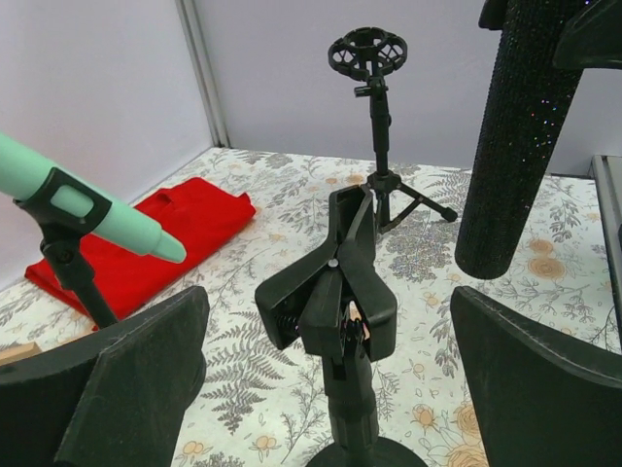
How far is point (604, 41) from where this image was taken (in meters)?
0.162

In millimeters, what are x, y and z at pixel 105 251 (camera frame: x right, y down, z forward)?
(-271, 24, 569)

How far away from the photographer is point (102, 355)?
86 millimetres

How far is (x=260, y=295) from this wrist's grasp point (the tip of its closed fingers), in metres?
0.025

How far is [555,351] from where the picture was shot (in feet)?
0.268

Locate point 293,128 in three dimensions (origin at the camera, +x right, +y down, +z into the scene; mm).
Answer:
(-34, -216, 871)

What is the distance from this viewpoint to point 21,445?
0.207 ft

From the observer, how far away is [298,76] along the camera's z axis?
79.9 cm

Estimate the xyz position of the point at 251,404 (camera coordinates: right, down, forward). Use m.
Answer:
(-0.052, 0.151, 0.370)

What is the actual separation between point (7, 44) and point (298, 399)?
57.6 centimetres

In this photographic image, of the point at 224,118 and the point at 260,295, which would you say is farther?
the point at 224,118

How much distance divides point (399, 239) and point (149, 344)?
46.2 centimetres

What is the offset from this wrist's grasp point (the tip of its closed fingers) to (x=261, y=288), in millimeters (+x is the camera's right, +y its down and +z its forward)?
(-25, 0, 5)

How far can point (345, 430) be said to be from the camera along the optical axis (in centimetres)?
20.1

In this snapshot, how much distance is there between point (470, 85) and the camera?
67.6cm

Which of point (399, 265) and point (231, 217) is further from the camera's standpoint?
point (231, 217)

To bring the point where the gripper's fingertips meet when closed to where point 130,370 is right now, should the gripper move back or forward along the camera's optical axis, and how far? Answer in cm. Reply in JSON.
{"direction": "back", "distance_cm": 5.4}

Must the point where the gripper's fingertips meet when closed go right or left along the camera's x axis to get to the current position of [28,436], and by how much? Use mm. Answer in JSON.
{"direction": "left", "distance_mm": 49}

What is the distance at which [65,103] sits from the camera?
25.15 inches

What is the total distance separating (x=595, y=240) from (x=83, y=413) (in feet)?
1.844

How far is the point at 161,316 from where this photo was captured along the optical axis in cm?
11.2

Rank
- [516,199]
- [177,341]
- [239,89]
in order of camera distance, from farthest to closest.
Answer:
[239,89] > [516,199] > [177,341]

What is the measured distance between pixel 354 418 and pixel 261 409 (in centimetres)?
19.3

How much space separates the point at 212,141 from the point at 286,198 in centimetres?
36.0

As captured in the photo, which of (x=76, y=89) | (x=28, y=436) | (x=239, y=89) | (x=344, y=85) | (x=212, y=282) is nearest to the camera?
(x=28, y=436)

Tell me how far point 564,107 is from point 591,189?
0.479 m
